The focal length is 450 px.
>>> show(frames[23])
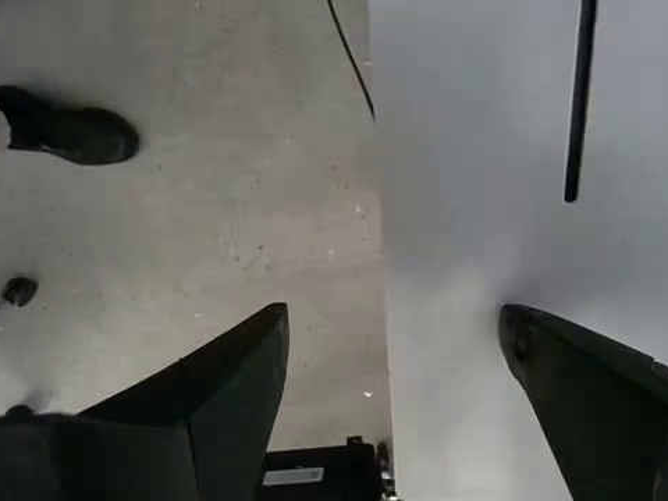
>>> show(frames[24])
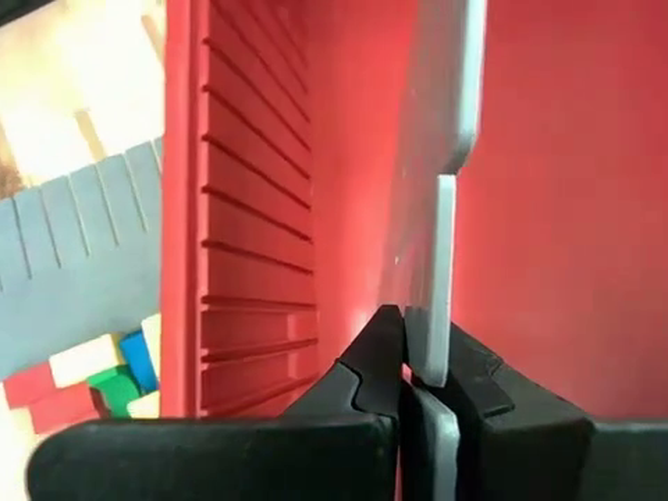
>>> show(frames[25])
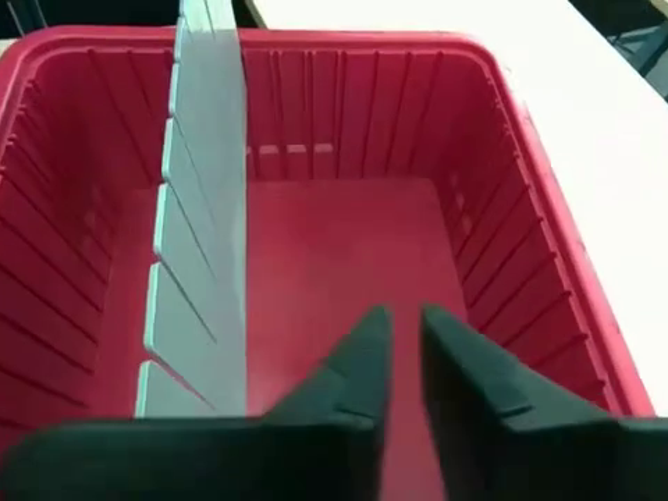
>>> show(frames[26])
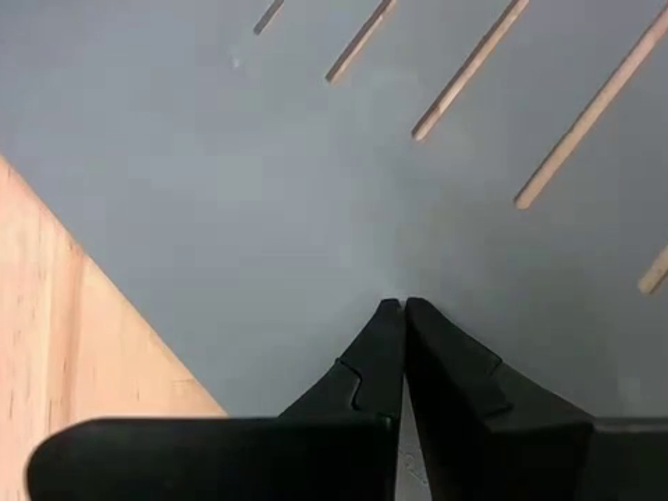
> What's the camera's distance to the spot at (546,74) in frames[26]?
Estimated at 4.1 in.
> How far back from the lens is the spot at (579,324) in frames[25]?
It's 11.8 in away.
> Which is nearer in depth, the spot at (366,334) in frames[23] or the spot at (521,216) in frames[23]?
It's the spot at (521,216) in frames[23].
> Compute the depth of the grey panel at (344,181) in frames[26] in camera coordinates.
Roughly 4.7 in.
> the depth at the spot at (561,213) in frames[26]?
Its depth is about 3.9 in.
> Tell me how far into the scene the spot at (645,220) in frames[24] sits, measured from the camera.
Looks like 13.5 in.
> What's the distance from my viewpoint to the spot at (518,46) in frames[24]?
Around 15.4 in.
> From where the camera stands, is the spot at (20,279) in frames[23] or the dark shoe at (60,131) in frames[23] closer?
The dark shoe at (60,131) in frames[23] sits closer.
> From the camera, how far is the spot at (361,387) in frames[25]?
Close to 2.6 in.
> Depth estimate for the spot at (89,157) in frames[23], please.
The camera is 35.1 in from the spot at (89,157) in frames[23].
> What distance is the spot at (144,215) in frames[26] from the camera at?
Maybe 5.5 in.
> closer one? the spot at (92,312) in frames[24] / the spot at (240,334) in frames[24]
That's the spot at (240,334) in frames[24].
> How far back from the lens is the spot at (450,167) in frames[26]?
Looks like 4.3 in.
